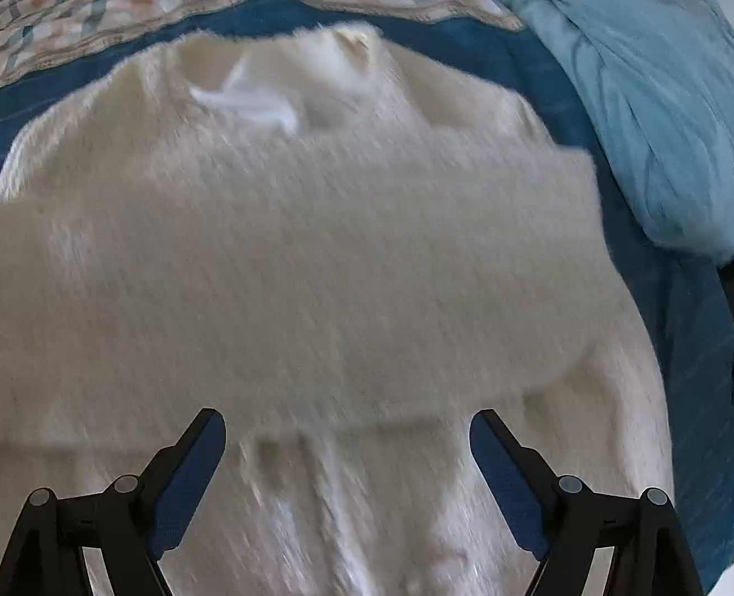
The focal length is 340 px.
Comparing the spot at <82, 504> and the spot at <208, 438>, the smaller distance from the camera belongs to the spot at <82, 504>.
The spot at <130, 533> is at a depth of four centimetres.
The camera sees the spot at <532, 539> at a depth of six centimetres.
In the real scene, the spot at <530, 541> and the spot at <130, 533> are separated by nine centimetres, point to point.
The spot at <114, 492> lies at roughly five centimetres from the camera.
The distance between the lens and the spot at <529, 496> is six centimetres.
The spot at <530, 541> appears at a camera distance of six centimetres.
